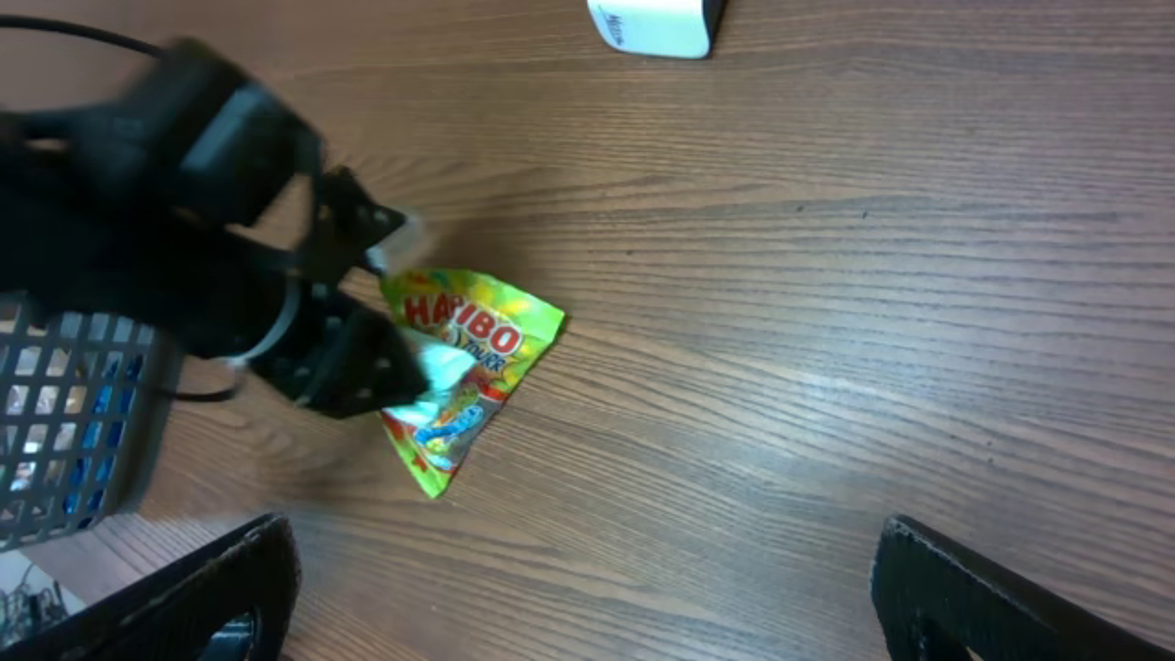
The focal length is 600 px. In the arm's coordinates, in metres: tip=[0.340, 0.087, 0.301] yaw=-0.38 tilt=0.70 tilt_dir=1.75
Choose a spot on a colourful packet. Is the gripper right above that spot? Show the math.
Colourful packet: pixel (454, 303)
Where the gripper would land: (786, 451)
Gap right in the picture: about -0.236 m
Gap up in the picture: about 0.107 m
Picture right, in the arm's axes = (cos(yaw), sin(yaw)) = (cos(-0.38), sin(-0.38)) = (0.929, -0.371)
Picture up, in the arm's axes = (-sin(yaw), cos(yaw)) = (0.371, 0.929)
Move = gap right * picture right + gap up * picture up = -0.236 * (0.929, -0.371) + 0.107 * (0.371, 0.929) = (-0.180, 0.187) m
Goal = tip + move = (0.340, 0.087) + (-0.180, 0.187) = (0.160, 0.274) m
Length of the move = sqrt((-0.180)^2 + 0.187^2) = 0.260 m
Lined up (within 0.02 m)? 0.260 >= 0.02, so no
